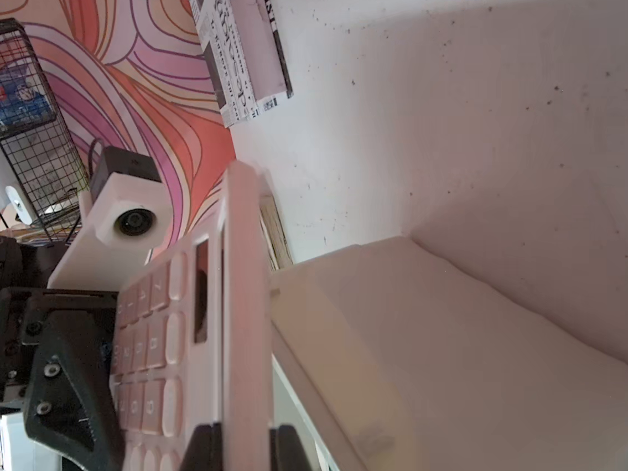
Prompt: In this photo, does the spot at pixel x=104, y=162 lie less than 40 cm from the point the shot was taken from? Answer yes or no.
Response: yes

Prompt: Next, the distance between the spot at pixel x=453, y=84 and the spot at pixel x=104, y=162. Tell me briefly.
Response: 19.6 cm

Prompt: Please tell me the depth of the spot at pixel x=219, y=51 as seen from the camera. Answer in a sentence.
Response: I'd say 45.0 cm.

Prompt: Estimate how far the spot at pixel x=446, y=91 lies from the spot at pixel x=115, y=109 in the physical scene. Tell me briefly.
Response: Roughly 59.1 cm.

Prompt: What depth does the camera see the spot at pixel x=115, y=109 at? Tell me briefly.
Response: 61.5 cm, roughly.

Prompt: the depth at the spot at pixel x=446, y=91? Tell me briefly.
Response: About 23.2 cm from the camera.

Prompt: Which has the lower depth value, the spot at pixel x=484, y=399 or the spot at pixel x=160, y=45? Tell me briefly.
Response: Should be the spot at pixel x=484, y=399.

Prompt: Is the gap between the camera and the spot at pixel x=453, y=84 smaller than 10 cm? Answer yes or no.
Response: no

